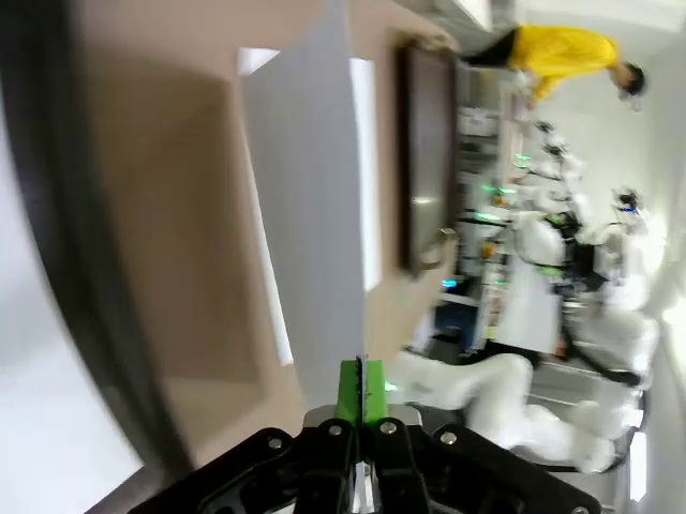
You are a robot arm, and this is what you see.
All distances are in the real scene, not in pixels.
Please determine how far apart the point at (240, 118) and the point at (97, 237) are. Answer in a sentence. The vector from the point at (240, 118) to the point at (97, 237) has a length of 143 millimeters.
Please determine how far apart the point at (660, 302) and the point at (93, 434) are. Answer in a sentence. The vector from the point at (660, 302) to the point at (93, 434) has a length of 4035 millimeters.
Please determine how far apart the point at (415, 20) and the point at (661, 150) are. Answer in a sentence. The vector from the point at (415, 20) to the point at (661, 150) has a length of 4133 millimeters.
The point at (661, 150) — depth? Answer in a sentence. The camera sees the point at (661, 150) at a depth of 2976 millimeters.
Quick one: depth of the point at (240, 118)? Answer in a sentence. Relative to the camera, the point at (240, 118) sits at a depth of 271 millimeters.
depth of the point at (660, 302)
Answer in a sentence. The point at (660, 302) lies at roughly 2782 millimeters from the camera.
